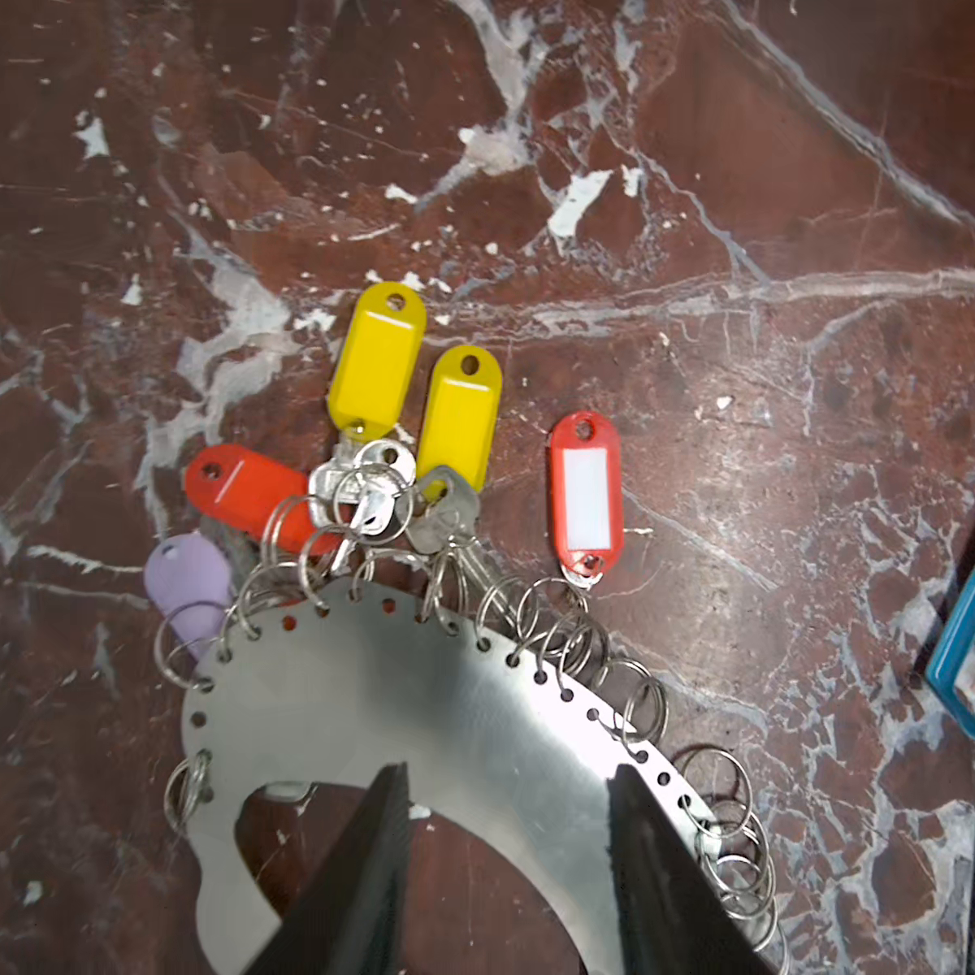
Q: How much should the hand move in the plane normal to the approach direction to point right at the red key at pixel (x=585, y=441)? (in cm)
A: Shift 2.6 centimetres to the right and 2.1 centimetres up.
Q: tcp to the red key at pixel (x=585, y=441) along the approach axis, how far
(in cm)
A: Something like 10.0 centimetres.
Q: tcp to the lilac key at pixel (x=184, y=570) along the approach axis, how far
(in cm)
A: Something like 7.9 centimetres.
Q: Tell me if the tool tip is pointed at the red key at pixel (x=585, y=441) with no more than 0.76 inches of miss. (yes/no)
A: No.
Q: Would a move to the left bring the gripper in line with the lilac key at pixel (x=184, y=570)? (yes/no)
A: Yes.
